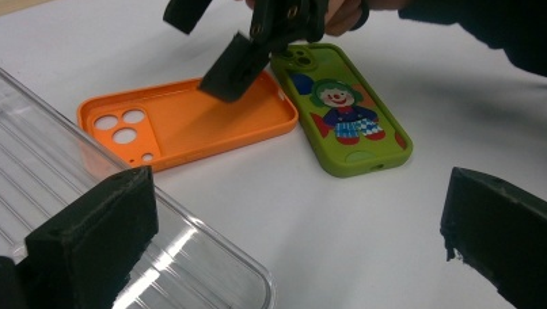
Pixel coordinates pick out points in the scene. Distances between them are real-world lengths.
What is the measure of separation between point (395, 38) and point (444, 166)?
0.190m

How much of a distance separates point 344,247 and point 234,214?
0.072 metres

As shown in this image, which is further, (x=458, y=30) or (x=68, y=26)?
(x=458, y=30)

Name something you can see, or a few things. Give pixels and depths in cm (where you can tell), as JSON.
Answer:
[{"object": "orange phone case", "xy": [190, 124], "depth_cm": 22.9}, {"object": "clear ribbed plastic tray", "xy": [40, 172]}]

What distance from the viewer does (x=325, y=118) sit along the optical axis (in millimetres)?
236

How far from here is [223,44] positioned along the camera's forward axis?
0.303 metres

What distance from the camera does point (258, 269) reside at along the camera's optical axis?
16.5cm

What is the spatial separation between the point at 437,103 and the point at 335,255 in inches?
7.76

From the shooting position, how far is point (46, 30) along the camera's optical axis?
283 mm

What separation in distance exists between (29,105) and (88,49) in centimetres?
7.9

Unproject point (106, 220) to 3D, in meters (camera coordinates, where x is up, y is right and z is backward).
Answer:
(-0.014, -0.036, -0.063)

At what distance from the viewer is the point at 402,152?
0.725ft

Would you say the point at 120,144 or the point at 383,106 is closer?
the point at 120,144

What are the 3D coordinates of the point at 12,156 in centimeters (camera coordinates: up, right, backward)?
(-0.1, -17.2, -19.2)

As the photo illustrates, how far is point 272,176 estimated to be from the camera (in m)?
0.209

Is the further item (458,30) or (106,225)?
(458,30)

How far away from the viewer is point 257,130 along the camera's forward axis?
8.76 inches

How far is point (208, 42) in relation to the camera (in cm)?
30.1
